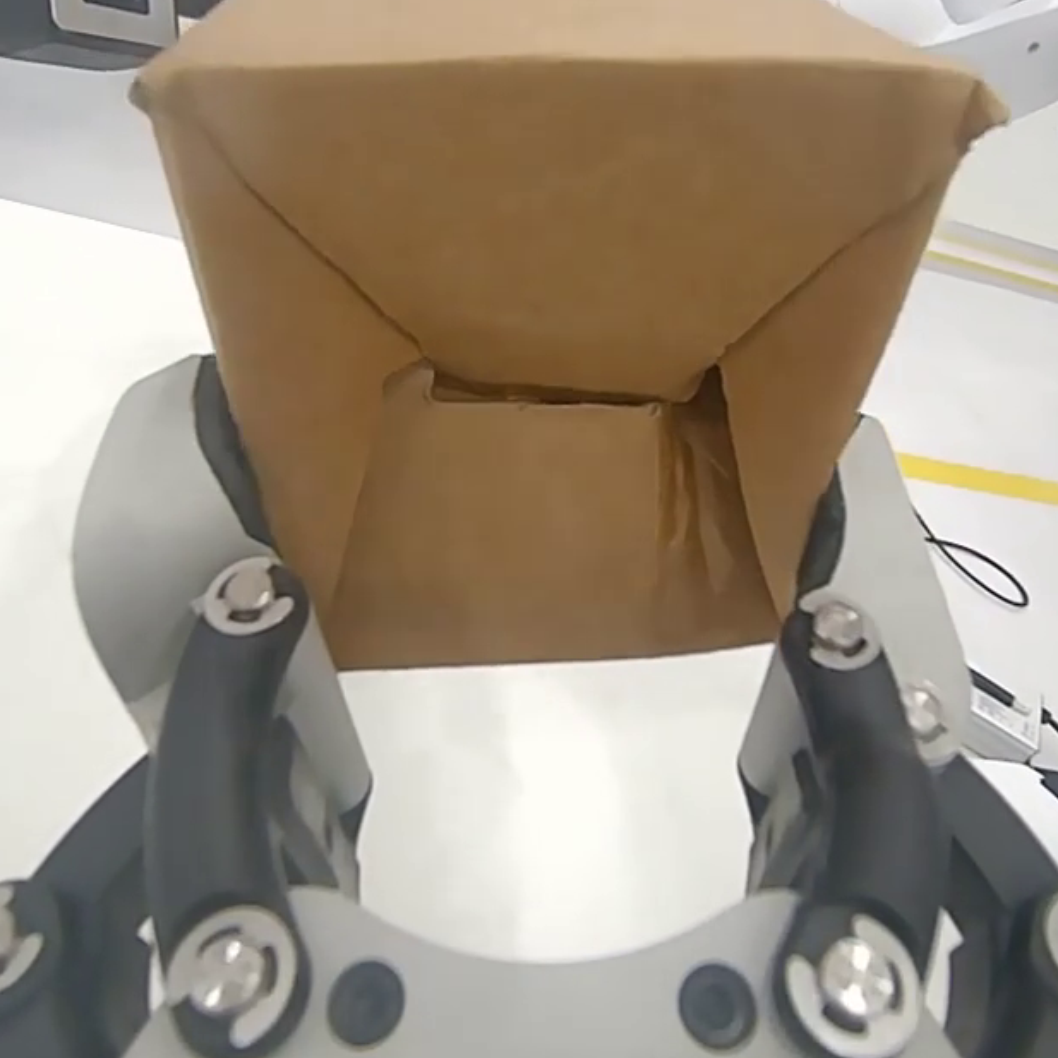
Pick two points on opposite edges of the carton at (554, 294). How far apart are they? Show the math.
Real size ≈ 7.3 cm
Edges: (205, 312), (912, 276)
Apparent size = √((912 - 205)² + (312 - 276)²) = 708 px
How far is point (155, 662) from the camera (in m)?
0.088
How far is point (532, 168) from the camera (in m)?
0.076
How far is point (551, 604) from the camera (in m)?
0.110
